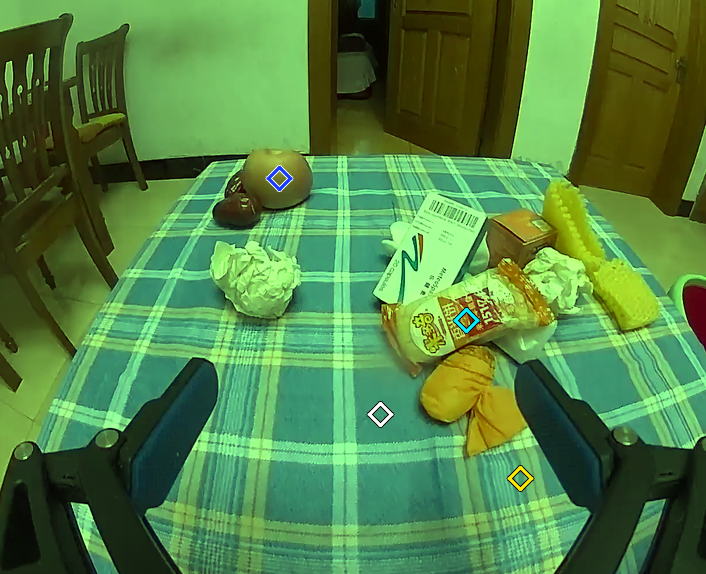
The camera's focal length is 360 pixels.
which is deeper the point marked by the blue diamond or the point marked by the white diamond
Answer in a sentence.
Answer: Seen from the camera, of the point marked by the blue diamond and the point marked by the white diamond the further one is the point marked by the blue diamond.
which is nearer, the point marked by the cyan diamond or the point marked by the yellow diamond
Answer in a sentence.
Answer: Of the point marked by the cyan diamond and the point marked by the yellow diamond, the shallower in depth is the point marked by the yellow diamond.
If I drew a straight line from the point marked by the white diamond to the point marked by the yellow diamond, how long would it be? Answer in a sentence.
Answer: A string stretched from the point marked by the white diamond to the point marked by the yellow diamond would measure 3.6 inches.
